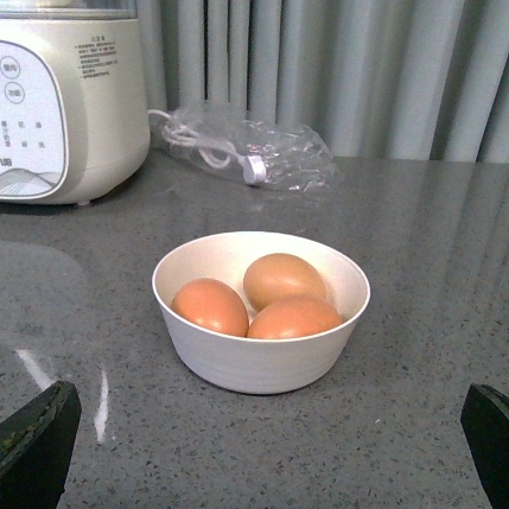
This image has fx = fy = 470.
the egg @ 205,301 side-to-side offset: 18 mm left
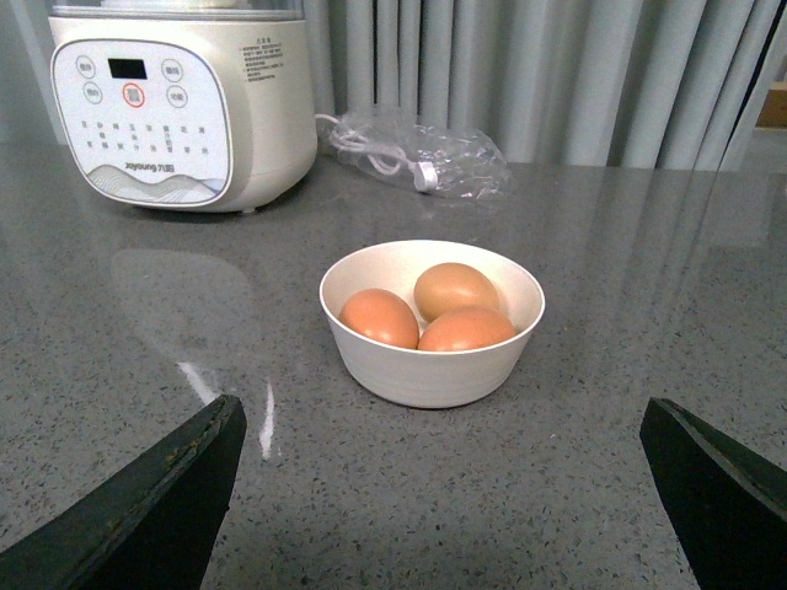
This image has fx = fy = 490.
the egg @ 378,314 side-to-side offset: 17 mm left
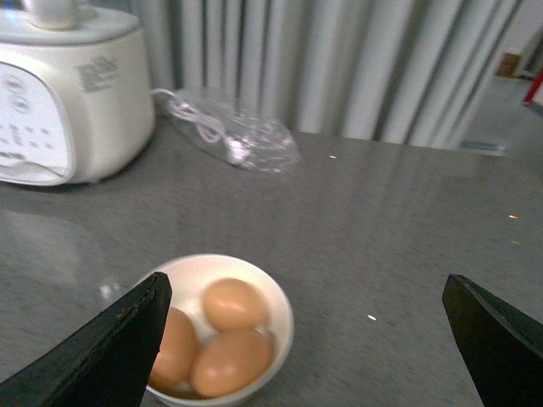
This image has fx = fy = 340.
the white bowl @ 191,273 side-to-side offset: 76 mm left
